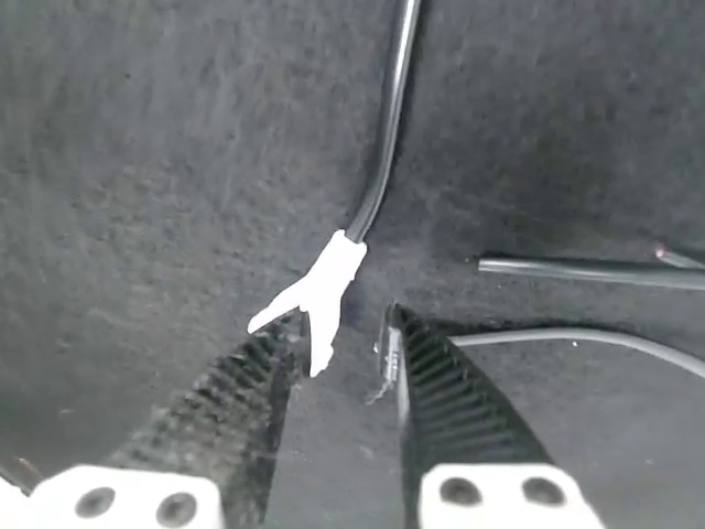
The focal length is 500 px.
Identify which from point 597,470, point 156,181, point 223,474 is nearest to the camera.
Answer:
point 223,474

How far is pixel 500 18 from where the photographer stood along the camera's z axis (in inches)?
3.96

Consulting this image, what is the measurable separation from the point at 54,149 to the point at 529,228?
0.12m

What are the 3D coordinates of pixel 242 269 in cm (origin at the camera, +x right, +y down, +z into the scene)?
(-2.9, 0.4, 14.2)

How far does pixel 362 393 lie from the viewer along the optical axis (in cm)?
17.6

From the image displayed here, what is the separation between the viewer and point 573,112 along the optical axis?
0.369 ft

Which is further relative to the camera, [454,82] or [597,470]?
[597,470]

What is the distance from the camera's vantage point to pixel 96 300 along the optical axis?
0.15 metres

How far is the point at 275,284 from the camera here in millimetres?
145

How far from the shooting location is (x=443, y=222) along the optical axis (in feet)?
0.43

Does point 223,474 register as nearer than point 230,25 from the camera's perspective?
Yes

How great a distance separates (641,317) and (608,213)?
4.3 cm

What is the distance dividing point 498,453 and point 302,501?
0.17m

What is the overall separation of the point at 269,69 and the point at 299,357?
0.07 metres

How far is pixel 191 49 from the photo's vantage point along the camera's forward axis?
0.10 meters

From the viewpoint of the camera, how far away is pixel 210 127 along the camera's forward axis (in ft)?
0.38

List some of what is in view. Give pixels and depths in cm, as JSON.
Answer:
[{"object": "white two-prong plug", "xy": [321, 289], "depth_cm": 13.6}, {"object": "bench", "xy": [133, 165], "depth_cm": 12.2}]

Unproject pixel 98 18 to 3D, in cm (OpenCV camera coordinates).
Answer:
(-5.0, -4.8, 10.1)
